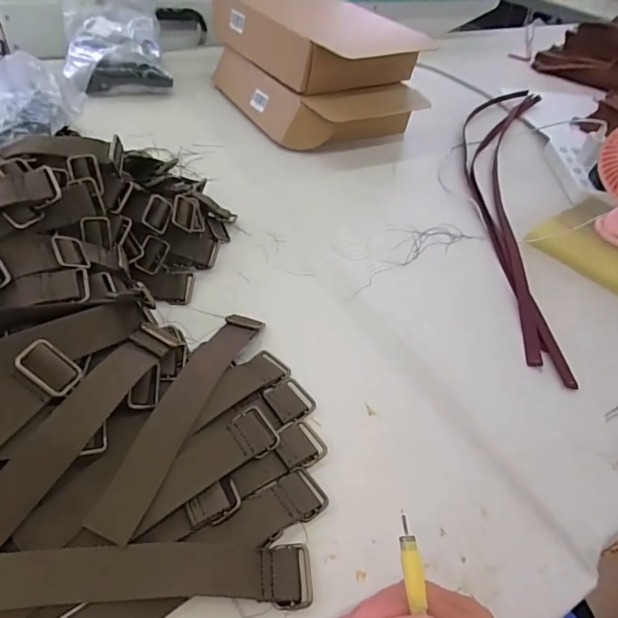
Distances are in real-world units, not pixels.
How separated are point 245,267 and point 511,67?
1.023m

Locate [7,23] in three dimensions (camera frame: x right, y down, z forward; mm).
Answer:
(-616, -583, 873)

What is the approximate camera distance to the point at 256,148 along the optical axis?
76.3cm

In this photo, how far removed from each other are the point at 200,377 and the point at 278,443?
95 millimetres

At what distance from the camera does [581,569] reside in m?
0.368

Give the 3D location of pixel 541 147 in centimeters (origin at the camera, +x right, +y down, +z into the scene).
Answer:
(43.2, -30.1, 87.2)

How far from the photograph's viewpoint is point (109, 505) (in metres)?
0.322

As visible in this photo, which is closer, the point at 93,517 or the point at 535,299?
the point at 93,517

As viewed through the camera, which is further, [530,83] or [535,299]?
[530,83]

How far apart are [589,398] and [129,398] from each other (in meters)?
0.458

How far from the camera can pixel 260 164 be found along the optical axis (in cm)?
73.3

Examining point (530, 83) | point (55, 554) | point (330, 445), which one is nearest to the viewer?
point (55, 554)

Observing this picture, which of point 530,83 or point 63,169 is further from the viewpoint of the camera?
point 530,83

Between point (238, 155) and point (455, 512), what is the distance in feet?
1.997

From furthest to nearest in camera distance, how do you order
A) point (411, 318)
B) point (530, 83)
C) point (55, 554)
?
point (530, 83), point (411, 318), point (55, 554)

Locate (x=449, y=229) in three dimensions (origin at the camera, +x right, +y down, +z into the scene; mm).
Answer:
(204, -117, 674)

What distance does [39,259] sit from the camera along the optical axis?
0.399 meters

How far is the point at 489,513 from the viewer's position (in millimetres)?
390

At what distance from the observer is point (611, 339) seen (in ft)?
1.689

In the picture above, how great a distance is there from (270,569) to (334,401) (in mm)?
166

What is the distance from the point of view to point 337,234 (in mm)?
627

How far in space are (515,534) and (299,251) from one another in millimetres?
392

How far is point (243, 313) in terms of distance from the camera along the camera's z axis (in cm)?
52.8
